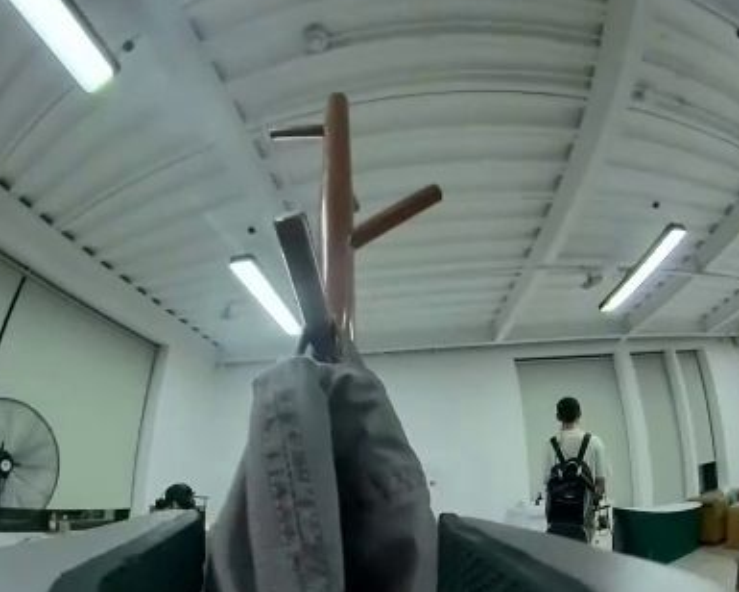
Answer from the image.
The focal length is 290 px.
Is it pixel <513, 133> or pixel <235, 435> that's closer to the camera? pixel <513, 133>
I'd like the distance from the camera to pixel <396, 106>. 191 cm
Distance of pixel <100, 514> from the lens? 200 cm
What's the depth of pixel <70, 348> in this frame? 228 cm
Pixel <143, 333> is how far from the camera? 326 cm
what is distance of pixel <478, 298> to the camera 396 cm
